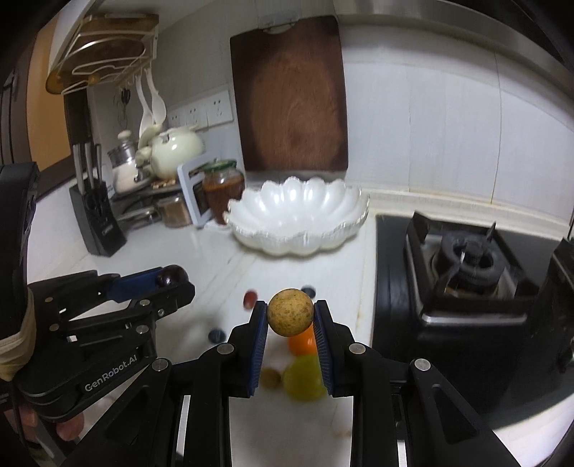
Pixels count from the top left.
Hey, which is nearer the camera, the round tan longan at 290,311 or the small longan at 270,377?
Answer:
The round tan longan.
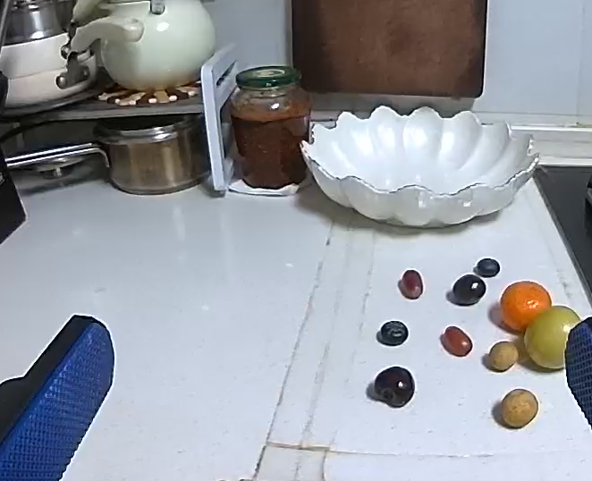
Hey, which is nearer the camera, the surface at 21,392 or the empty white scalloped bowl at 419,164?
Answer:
The surface at 21,392.
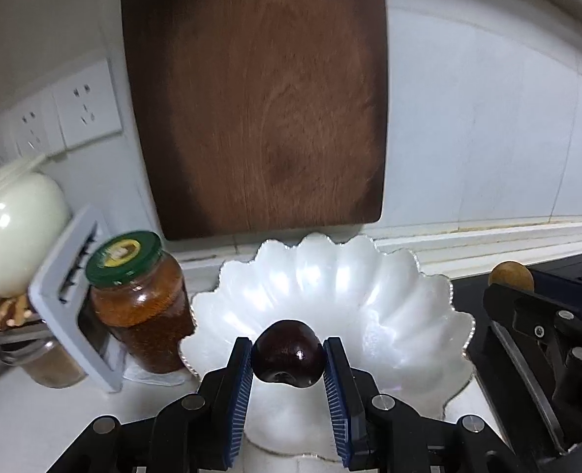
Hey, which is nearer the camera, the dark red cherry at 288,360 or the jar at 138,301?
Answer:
The dark red cherry.
